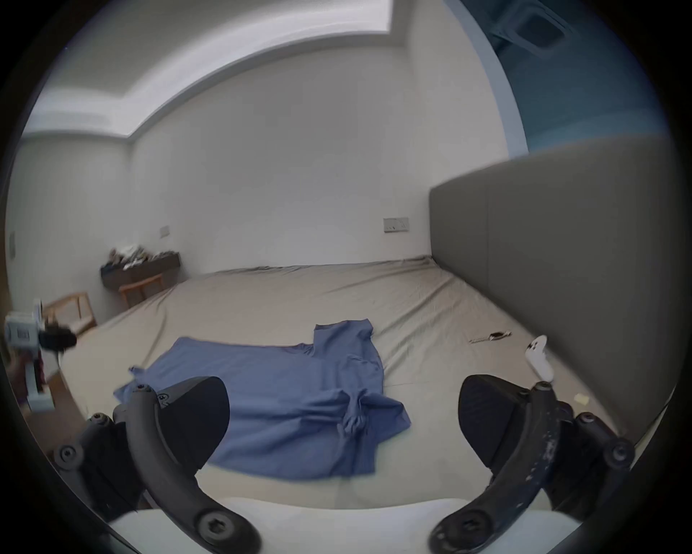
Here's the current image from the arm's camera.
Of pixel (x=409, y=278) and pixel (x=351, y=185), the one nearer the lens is pixel (x=409, y=278).
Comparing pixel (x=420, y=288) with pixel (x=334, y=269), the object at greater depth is pixel (x=334, y=269).
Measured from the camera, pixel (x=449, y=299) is 726 mm away.
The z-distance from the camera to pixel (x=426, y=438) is 242 mm.
